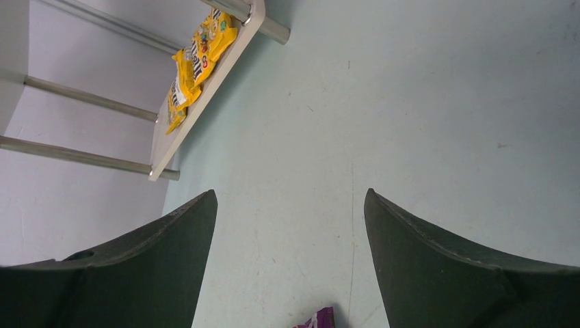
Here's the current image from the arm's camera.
(1) Range to pixel (x=368, y=85)?
Solution: 28.3 centimeters from the camera.
(2) Can you tell me whether pixel (x=544, y=173) or pixel (x=202, y=308) is closer to the camera?
Solution: Pixel (x=544, y=173), I think.
(3) Estimate the distance from the camera to pixel (x=152, y=84).
Solution: Approximately 84.4 centimeters.
(4) Given pixel (x=548, y=213) and pixel (x=61, y=80), return the one closer to the camera.
Solution: Pretty sure it's pixel (x=548, y=213).
(5) Roughly how far is pixel (x=202, y=308) from pixel (x=152, y=84) in the actual scene?
Solution: Estimated: 64.8 centimeters.
(6) Tell me how far into the scene pixel (x=498, y=206) sits, measured from the camera.
Solution: 17.7 centimeters or so.
(7) Pixel (x=498, y=206) to pixel (x=548, y=213), how far?
Solution: ~2.4 centimeters
